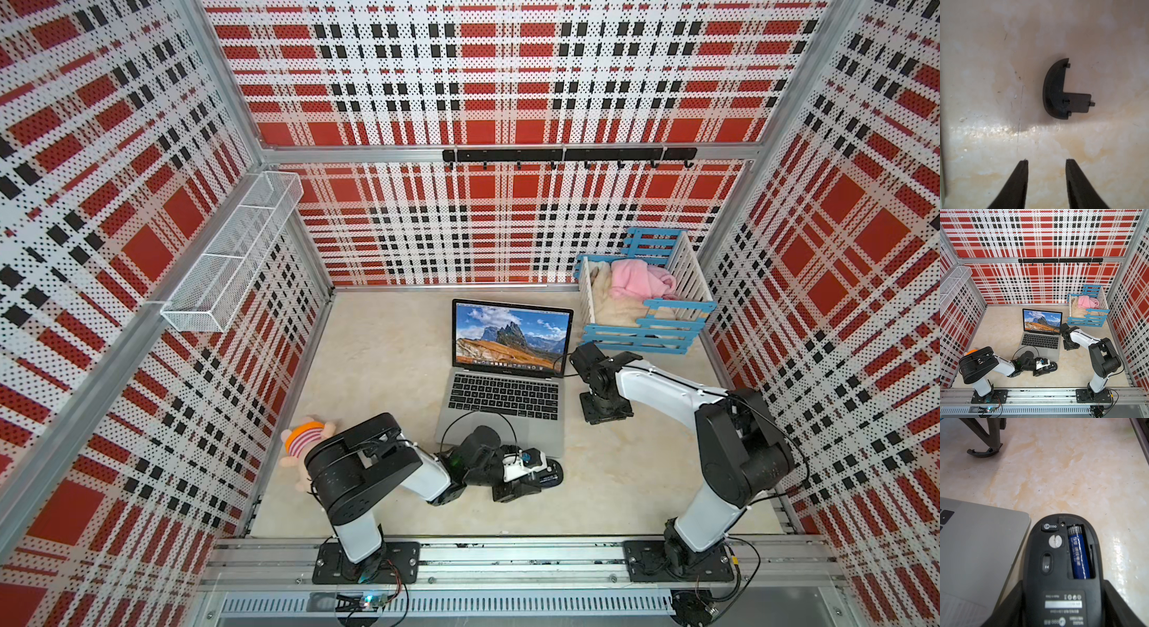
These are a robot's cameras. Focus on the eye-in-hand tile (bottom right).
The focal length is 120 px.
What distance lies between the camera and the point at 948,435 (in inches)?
11.36

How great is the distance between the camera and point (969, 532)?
13.8 cm

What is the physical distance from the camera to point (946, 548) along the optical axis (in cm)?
13.4

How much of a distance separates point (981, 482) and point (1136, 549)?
0.709 ft

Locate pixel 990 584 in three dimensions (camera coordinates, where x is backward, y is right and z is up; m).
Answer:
(-0.108, -0.045, -0.049)

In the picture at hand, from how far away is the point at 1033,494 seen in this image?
161mm

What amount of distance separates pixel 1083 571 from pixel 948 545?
13.5cm

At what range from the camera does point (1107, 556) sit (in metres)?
0.10

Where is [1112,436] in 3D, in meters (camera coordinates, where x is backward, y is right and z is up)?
(-0.205, 0.131, 0.155)

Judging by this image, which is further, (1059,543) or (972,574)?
(972,574)

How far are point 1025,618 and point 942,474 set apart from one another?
0.786ft

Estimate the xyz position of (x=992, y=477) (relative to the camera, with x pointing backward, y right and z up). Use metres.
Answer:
(-0.192, -0.077, 0.064)

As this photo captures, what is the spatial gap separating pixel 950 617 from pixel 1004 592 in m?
0.04

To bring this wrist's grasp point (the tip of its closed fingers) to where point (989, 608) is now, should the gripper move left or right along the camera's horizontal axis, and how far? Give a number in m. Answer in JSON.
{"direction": "left", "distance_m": 0.056}

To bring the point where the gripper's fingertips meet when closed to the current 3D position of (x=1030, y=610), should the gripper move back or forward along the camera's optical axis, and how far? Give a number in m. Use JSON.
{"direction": "back", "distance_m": 0.023}

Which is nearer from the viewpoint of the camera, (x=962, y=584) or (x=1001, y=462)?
(x=962, y=584)

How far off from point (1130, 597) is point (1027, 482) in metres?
0.17

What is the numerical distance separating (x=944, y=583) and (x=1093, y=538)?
13.2 cm

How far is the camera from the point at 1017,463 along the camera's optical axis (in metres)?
0.20

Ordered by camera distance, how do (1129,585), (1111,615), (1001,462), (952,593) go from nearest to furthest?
(1111,615)
(1129,585)
(952,593)
(1001,462)

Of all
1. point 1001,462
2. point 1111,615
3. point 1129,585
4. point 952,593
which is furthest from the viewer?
point 1001,462

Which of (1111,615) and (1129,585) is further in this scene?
(1129,585)

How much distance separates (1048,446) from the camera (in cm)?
21.5

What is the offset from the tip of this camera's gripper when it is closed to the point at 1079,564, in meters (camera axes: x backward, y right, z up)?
(0.016, 0.009, 0.022)

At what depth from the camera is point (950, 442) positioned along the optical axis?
0.27 m

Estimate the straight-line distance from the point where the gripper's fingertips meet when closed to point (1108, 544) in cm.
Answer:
5.9

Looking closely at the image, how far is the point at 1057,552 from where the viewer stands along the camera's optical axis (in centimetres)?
8.5
